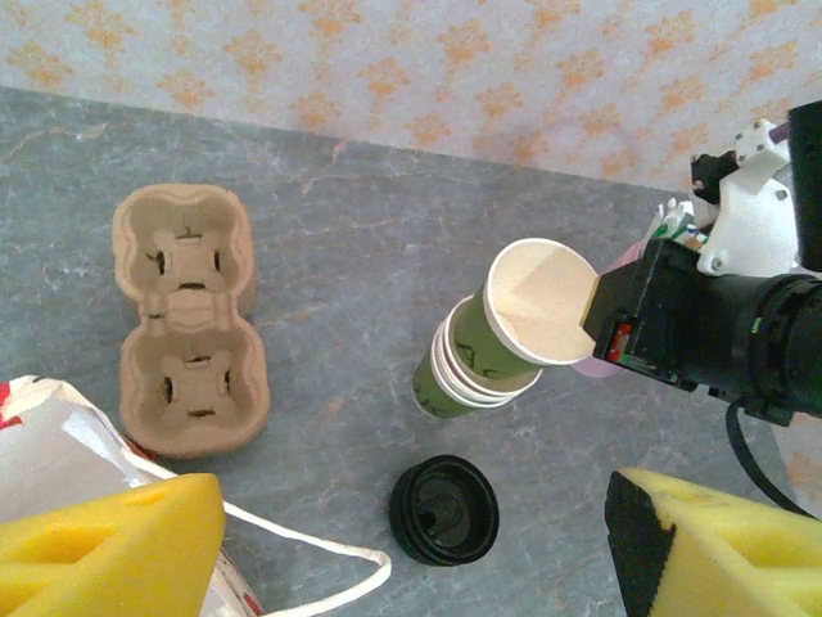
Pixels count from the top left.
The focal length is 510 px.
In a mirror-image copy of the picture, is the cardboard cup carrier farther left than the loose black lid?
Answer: No.
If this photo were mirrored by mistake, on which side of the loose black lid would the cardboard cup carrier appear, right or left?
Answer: Right.
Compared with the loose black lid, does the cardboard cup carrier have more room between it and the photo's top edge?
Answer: No.
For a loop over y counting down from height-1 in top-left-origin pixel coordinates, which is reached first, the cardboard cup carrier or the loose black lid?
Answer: The loose black lid.
